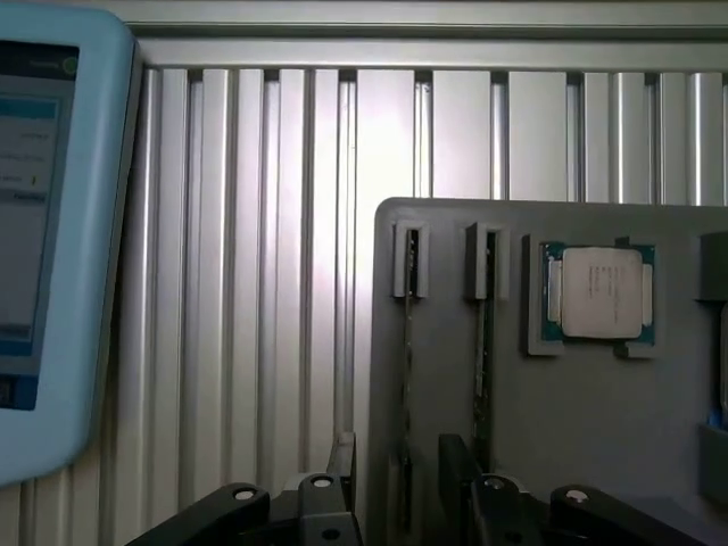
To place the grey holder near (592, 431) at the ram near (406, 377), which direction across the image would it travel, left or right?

Left.

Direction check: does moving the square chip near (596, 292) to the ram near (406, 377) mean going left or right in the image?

Left.

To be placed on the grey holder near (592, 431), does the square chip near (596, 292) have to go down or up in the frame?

Down.

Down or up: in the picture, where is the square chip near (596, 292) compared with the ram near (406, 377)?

Up.

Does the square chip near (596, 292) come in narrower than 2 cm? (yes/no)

No.

